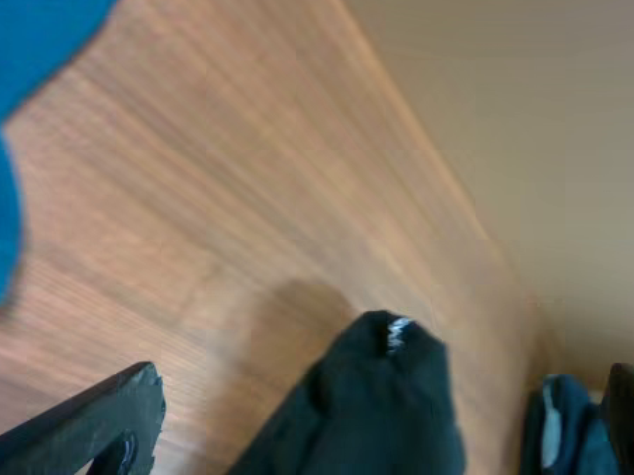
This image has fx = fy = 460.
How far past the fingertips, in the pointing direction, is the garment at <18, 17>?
159 mm
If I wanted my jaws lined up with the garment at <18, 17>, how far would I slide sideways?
left: 170 mm
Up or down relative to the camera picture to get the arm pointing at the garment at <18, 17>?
up
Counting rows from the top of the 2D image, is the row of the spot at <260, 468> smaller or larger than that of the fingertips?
larger
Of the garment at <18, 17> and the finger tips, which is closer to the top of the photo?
the garment at <18, 17>
